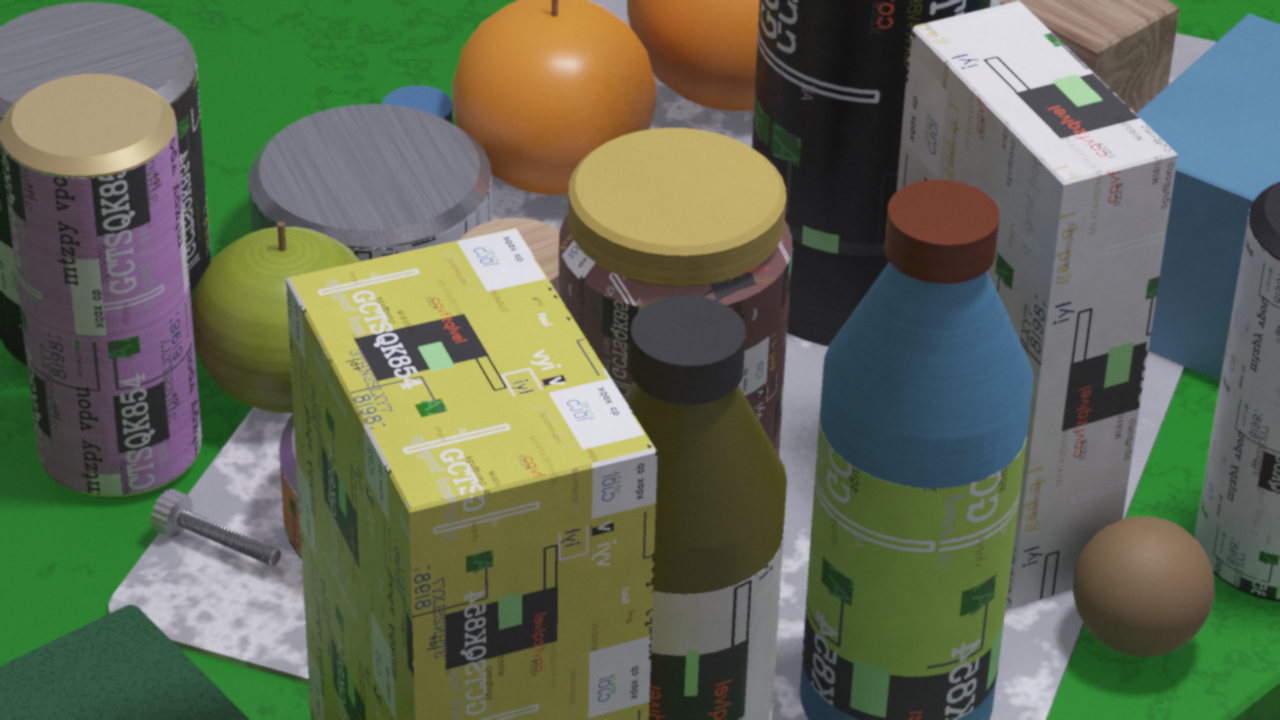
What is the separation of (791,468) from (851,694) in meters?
0.133

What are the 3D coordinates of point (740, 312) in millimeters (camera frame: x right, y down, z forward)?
(30, -14, 954)

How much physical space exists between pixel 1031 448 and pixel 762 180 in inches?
4.48

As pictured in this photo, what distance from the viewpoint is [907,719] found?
3.110 feet

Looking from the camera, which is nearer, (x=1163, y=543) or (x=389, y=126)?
(x=1163, y=543)

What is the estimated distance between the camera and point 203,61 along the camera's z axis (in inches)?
49.33

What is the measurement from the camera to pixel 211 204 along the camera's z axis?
3.868ft

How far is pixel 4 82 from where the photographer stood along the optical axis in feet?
3.414

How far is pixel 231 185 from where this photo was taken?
1188mm

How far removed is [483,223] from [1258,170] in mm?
257

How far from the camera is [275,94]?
123.6cm

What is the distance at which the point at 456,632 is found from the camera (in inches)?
31.87

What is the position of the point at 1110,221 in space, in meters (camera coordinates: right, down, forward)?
(0.135, -0.040, 0.930)

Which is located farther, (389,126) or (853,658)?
(389,126)

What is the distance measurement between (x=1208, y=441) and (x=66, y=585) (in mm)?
378

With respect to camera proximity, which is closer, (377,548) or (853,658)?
(377,548)

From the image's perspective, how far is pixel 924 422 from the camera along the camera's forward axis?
0.881 meters

